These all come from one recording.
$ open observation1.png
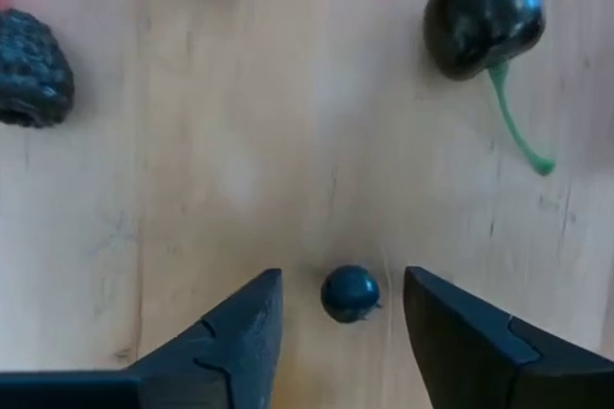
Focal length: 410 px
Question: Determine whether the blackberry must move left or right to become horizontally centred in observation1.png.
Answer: right

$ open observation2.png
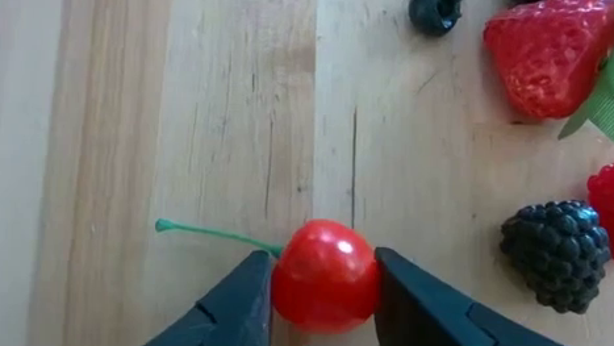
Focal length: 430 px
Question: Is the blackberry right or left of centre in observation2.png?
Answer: right

